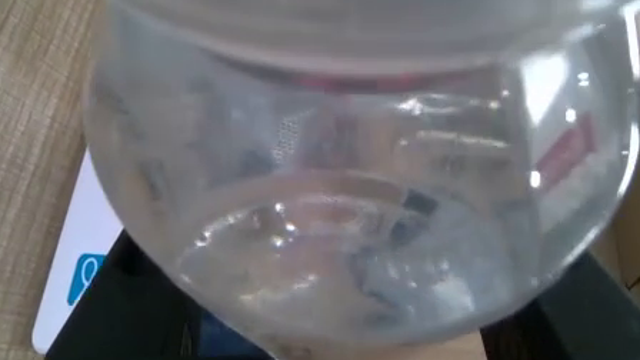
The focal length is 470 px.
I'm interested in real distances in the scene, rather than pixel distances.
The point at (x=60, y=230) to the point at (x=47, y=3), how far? ~3.1 in
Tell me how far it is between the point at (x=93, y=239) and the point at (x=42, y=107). ~1.9 in
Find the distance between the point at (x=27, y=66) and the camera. ~5.7 in
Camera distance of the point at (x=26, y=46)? ~5.7 in
